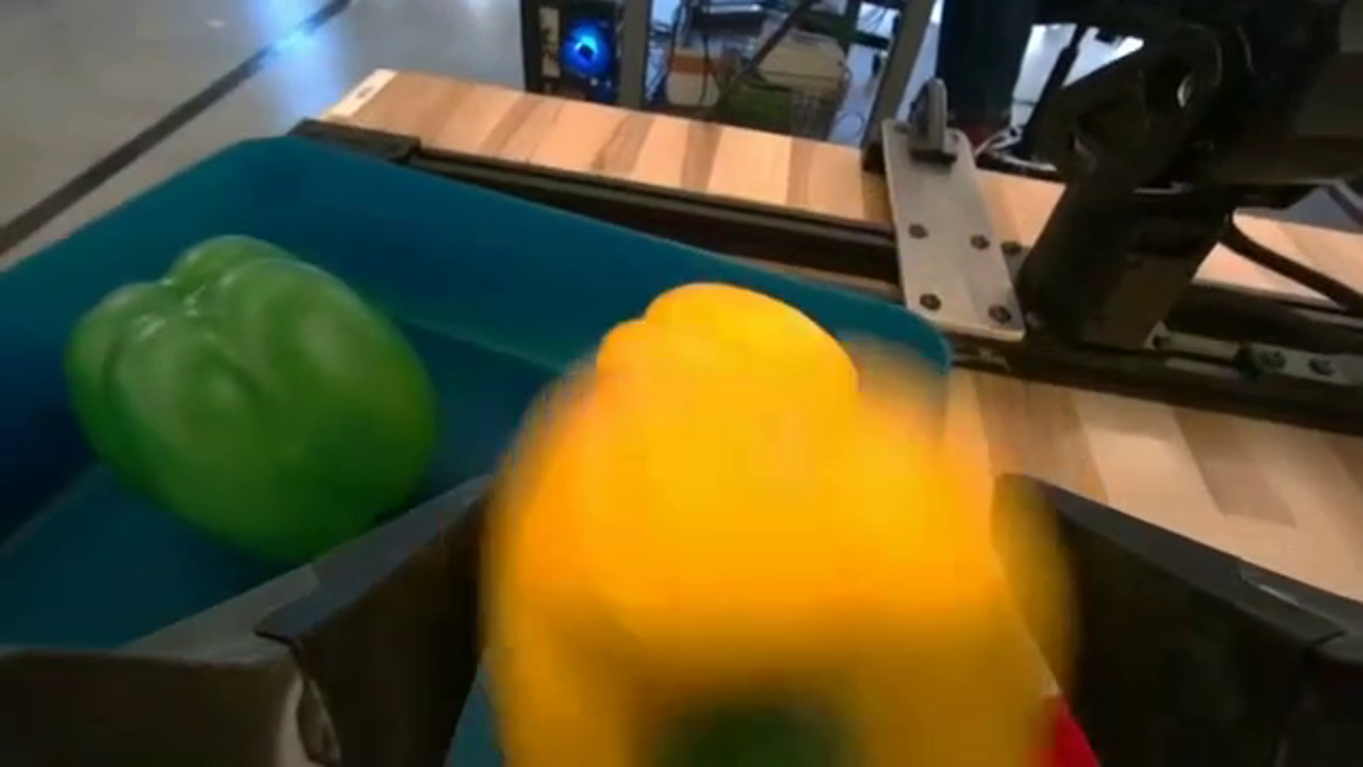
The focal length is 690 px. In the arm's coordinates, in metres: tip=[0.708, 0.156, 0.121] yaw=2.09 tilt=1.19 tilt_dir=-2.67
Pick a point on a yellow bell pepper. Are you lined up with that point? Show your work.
Yellow bell pepper: at (746, 491)
Spot straight below the gripper: (752, 510)
Offset right in the picture ≈ -0.004 m
Offset up in the picture ≈ -0.008 m, ignoring height (the point only appears above the landing spot because of the viewpoint)
Picture right, in the arm's axes = (cos(yaw), sin(yaw)) = (cos(2.09), sin(2.09)) = (-0.496, 0.868)
Picture up, in the arm's axes = (-sin(yaw), cos(yaw)) = (-0.868, -0.496)
Move = offset right × picture right + offset up × picture up = -0.004 × (-0.496, 0.868) + (-0.008) × (-0.868, -0.496) = (0.009, 0.000) m
Goal = tip + move = (0.708, 0.156) + (0.009, 0.000) = (0.717, 0.156) m
Length of the move = √(0.009² + 0.000²) = 0.009 m
Lined up (within 0.02 m)? 0.009 < 0.02, so yes
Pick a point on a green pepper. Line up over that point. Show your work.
Green pepper: at (245, 416)
Spot straight below the gripper: (752, 510)
Offset right in the picture ≈ -0.107 m
Offset up in the picture ≈ 0.042 m
Picture right, in the arm's axes = (cos(yaw), sin(yaw)) = (cos(2.09), sin(2.09)) = (-0.496, 0.868)
Picture up, in the arm's axes = (-sin(yaw), cos(yaw)) = (-0.868, -0.496)
Move = offset right × picture right + offset up × picture up = -0.107 × (-0.496, 0.868) + 0.042 × (-0.868, -0.496) = (0.017, -0.114) m
Goal = tip + move = (0.708, 0.156) + (0.017, -0.114) = (0.725, 0.042) m
Length of the move = √(0.017² + (-0.114)²) = 0.115 m
Lined up to begin with (within 0.02 m)? 0.115 ≥ 0.02, so no
